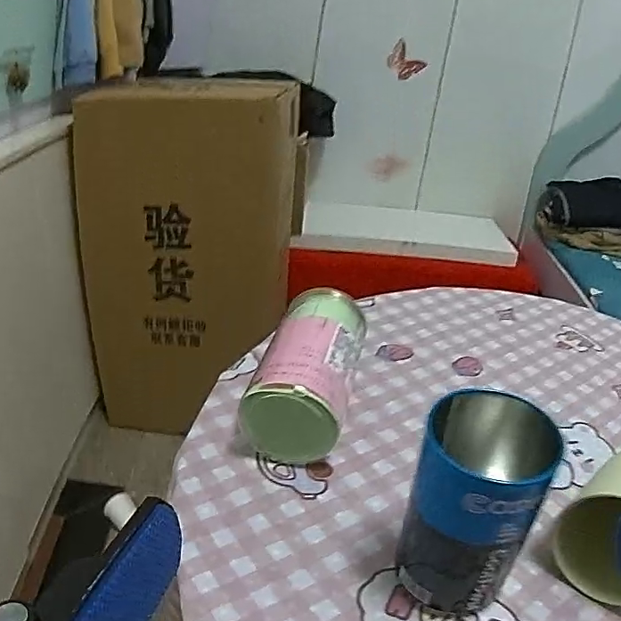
[request] If the tall cardboard box seen at (183, 171) were pushed a little toward the left edge of the frame, would it get farther from the centre?
[reply] yes
[request] With columns numbered from the right edge, is the column shift that would bring the blue tin seen at (491, 453) to the centre positive or negative?
[reply] positive
